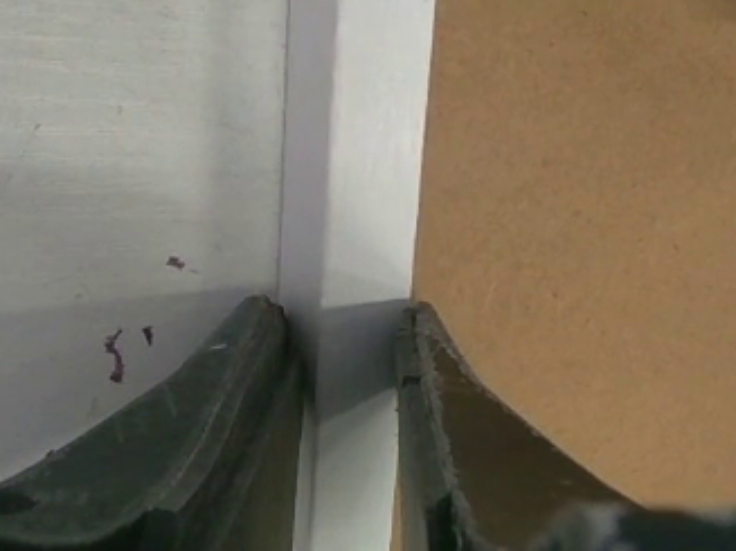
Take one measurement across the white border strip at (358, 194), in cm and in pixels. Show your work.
Actual span ≈ 2.0 cm
Opposite edges: (283, 190), (418, 198)
Span in the image = sqrt((418 - 283)^2 + (198 - 190)^2) = 135 px
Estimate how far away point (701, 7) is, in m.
0.170
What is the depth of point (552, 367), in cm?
18.3
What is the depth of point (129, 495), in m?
0.075
